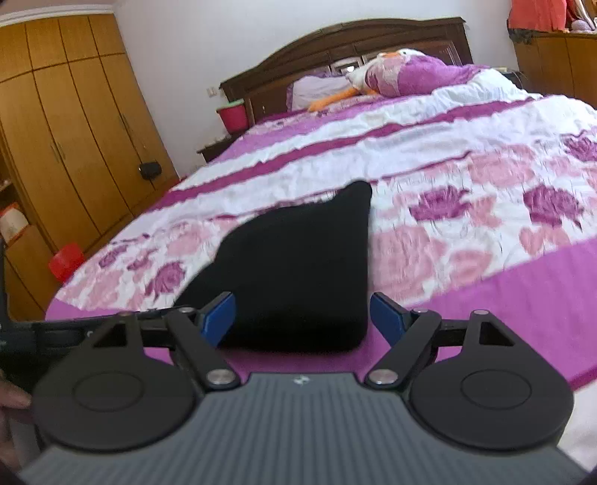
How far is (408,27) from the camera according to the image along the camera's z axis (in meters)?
1.64

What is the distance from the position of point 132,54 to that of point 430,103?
301.0 centimetres

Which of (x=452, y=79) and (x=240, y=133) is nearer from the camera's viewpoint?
(x=452, y=79)

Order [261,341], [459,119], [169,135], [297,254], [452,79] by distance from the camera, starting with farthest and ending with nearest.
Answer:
[169,135], [452,79], [459,119], [297,254], [261,341]

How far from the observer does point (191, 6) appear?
1.80 metres

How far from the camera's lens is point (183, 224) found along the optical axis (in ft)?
2.05

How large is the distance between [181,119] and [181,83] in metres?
0.37

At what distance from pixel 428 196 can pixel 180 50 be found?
2743 mm

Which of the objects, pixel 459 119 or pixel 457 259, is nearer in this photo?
pixel 457 259

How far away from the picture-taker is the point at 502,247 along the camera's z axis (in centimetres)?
23.2

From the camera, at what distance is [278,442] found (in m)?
0.04

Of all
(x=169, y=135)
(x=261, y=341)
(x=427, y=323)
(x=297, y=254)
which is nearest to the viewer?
(x=427, y=323)

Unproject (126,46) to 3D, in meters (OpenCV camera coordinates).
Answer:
(-1.907, -1.998, 2.055)

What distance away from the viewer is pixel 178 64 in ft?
7.04

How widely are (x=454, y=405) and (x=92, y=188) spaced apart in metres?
2.46

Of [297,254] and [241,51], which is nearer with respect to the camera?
[297,254]

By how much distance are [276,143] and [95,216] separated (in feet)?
5.46

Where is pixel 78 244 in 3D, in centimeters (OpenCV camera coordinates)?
(-167.6, 10.2, 158.4)

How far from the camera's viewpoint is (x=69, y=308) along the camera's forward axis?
0.48 metres

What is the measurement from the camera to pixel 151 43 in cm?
203.3

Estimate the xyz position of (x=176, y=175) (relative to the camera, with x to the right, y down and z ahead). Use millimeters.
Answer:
(-1364, -601, 2760)

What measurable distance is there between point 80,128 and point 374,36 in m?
2.51

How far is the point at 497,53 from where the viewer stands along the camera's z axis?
61.37 inches
